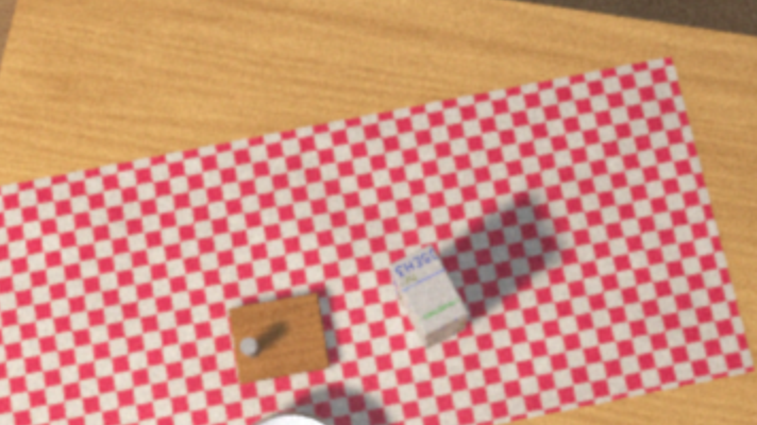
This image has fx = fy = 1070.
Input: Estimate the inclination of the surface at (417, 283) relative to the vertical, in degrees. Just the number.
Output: 89
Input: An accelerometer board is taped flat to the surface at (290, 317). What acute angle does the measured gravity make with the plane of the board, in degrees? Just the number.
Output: 90
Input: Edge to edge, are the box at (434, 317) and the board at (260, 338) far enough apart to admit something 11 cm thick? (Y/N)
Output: N
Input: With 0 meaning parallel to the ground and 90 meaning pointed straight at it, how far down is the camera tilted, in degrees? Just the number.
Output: 75
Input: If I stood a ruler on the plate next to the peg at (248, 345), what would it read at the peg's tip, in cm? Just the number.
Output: 2
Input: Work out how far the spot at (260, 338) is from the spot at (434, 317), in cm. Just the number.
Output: 14
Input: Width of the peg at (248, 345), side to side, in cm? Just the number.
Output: 1
